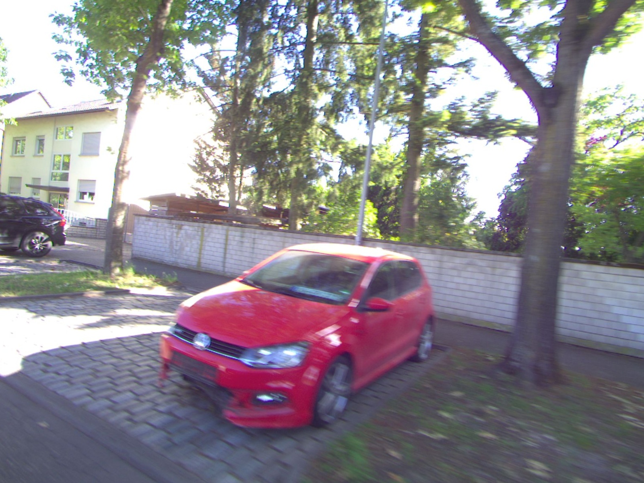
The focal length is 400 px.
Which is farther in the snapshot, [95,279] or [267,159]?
[267,159]

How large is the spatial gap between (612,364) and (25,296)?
30.4ft

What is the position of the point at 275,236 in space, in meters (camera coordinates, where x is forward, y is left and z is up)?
(10.31, 1.21, 0.13)

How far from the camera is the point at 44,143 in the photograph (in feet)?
89.2

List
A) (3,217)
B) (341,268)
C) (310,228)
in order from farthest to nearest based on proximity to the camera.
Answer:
(3,217) > (310,228) > (341,268)

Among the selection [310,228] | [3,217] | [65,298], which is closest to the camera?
[65,298]

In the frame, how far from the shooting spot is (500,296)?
7.40m

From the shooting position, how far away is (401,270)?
4698 millimetres

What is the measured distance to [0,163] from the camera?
1444 inches

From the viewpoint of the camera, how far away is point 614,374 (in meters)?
5.32

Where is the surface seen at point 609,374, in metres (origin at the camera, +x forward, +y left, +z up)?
(5.26, -3.90, -1.74)

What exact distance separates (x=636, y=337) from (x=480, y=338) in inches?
94.9

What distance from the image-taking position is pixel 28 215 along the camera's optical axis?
11531mm

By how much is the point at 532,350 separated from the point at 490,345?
209 centimetres

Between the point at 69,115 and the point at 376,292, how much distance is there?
27.4m

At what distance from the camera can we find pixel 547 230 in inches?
168

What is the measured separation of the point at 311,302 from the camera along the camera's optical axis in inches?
140

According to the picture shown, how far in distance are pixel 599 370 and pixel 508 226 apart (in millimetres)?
13258

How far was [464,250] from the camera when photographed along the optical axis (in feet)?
25.4

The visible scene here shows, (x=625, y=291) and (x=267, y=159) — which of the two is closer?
(x=625, y=291)

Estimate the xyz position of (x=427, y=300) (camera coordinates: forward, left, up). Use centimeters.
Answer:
(526, -141, -76)

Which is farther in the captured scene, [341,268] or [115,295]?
[115,295]

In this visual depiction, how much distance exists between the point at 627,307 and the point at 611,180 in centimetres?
279
